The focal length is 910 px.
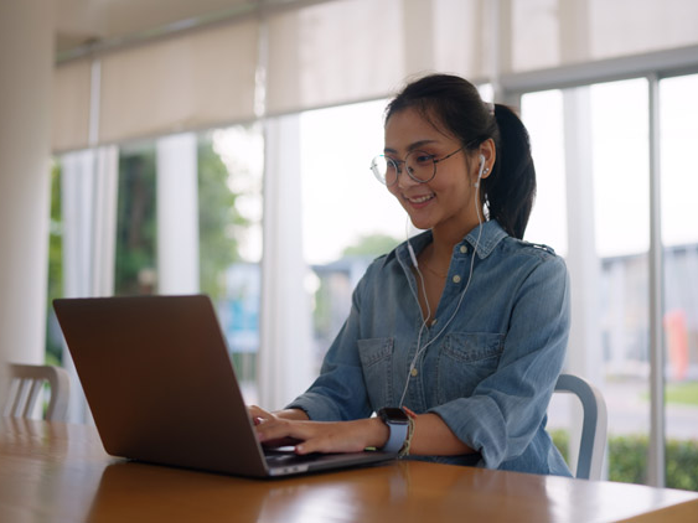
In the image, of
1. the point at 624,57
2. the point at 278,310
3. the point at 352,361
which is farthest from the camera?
the point at 278,310

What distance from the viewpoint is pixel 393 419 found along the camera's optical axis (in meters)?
1.27

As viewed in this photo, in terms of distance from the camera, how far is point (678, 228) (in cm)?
375

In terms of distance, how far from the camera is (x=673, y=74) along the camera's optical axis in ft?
11.7

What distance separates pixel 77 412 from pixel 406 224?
4.63m

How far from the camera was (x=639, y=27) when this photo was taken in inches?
138

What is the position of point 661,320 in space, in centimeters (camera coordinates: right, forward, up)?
(125, 358, -24)

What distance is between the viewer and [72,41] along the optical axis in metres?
5.81

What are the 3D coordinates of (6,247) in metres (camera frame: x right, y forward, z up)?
(-1.83, 4.93, 0.08)

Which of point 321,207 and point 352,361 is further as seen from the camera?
point 321,207

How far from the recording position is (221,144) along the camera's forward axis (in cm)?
1639

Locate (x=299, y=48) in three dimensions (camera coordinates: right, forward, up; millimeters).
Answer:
(-256, 4702, 1100)

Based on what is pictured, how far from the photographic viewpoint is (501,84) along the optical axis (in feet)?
12.8

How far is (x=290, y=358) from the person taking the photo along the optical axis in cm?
478

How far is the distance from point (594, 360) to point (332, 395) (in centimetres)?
249

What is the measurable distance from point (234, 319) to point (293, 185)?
10.1 m

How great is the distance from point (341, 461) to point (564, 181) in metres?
3.07

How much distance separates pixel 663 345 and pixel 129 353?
2.85 meters

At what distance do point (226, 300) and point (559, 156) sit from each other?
1129cm

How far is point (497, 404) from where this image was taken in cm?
136

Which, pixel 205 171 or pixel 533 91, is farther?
pixel 205 171

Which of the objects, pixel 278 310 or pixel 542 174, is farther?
pixel 278 310

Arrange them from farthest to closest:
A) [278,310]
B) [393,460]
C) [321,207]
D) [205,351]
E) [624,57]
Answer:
[321,207] > [278,310] > [624,57] > [393,460] > [205,351]
